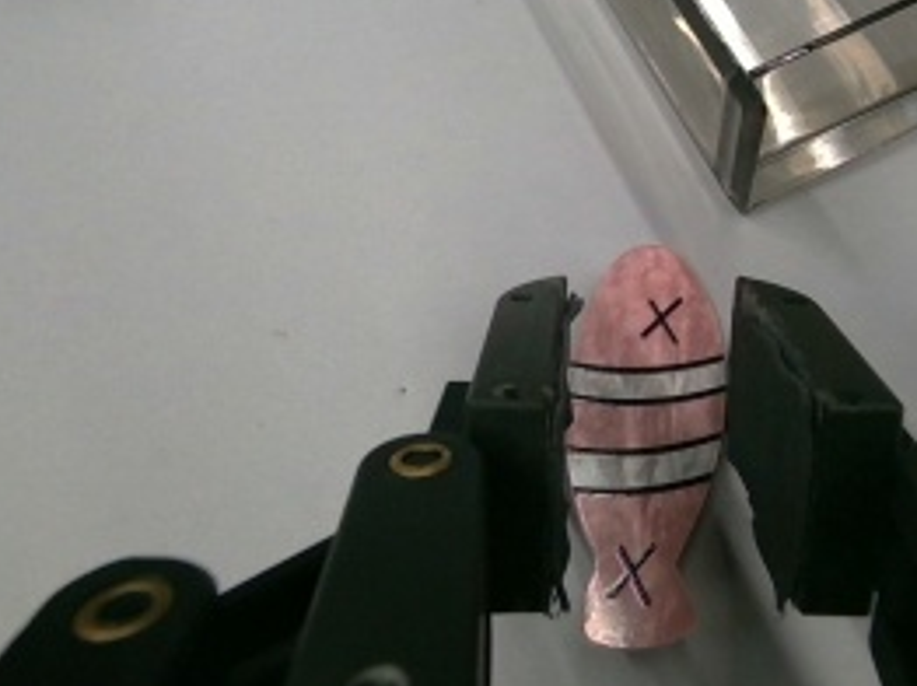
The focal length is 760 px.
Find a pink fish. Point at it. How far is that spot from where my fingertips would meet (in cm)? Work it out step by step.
Where the fingertips would meet: pixel (632, 327), depth ≈ 11.2 cm
Pink fish: pixel (642, 442), depth ≈ 9.0 cm
Forward = object depth - fingertip depth = 9.0 - 11.2 = -2.2 cm
Right of the fingertips ≈ -0.1 cm
Down from the fingertips ≈ 1.2 cm
Total distance = sqrt(forward^2 + right^2 + down^2) = sqrt((-2.2)^2 + (-0.1)^2 + 1.2^2) = 2.5 cm
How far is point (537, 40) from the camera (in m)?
0.136
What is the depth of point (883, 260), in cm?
11.7
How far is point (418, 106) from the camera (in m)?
0.133
